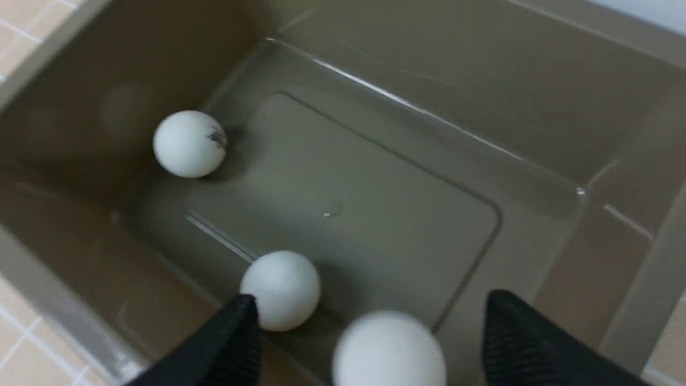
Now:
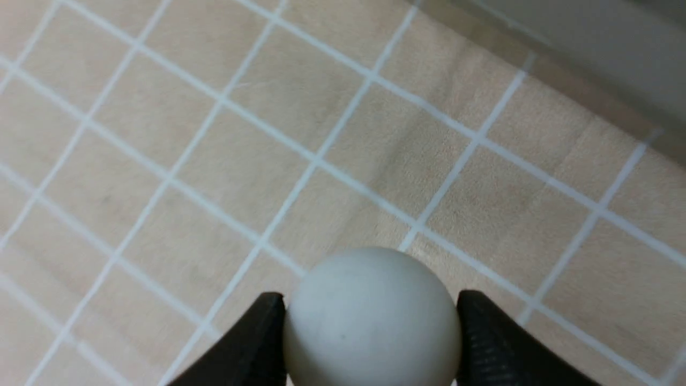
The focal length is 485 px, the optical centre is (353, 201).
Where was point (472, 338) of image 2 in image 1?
on the gripper
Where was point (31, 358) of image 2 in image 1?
out of view
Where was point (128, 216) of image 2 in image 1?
out of view
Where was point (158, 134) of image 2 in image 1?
out of view
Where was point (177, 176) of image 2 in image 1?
out of view
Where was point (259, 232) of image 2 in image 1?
out of view
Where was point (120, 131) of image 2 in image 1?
out of view
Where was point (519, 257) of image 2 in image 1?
out of view
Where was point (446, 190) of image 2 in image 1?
out of view
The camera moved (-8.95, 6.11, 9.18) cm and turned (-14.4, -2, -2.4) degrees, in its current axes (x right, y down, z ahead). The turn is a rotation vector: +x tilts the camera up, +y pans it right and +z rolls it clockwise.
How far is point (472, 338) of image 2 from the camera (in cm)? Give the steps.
Match in image 1: it moves with the camera, so can't triangulate
Estimated depth ≈ 10.1 cm
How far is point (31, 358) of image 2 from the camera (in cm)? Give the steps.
Match in image 1: out of view, so can't triangulate
Estimated depth ≈ 20.2 cm
